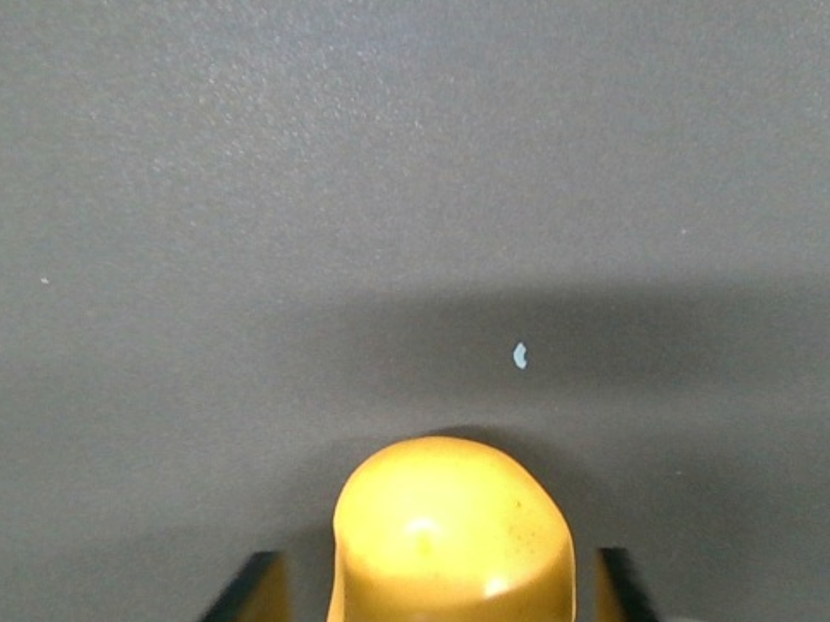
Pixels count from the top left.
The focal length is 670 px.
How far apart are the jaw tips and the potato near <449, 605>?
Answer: Around 1.2 in to the potato near <449, 605>.
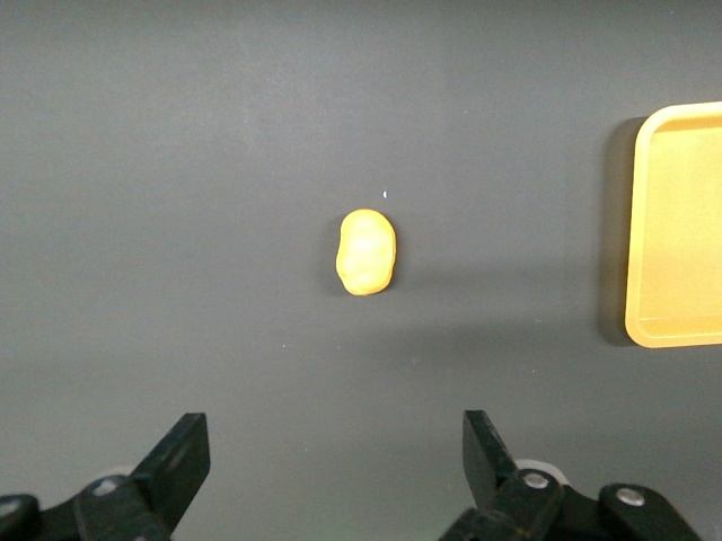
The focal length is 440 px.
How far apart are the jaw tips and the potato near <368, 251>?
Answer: Around 12.0 in to the potato near <368, 251>.
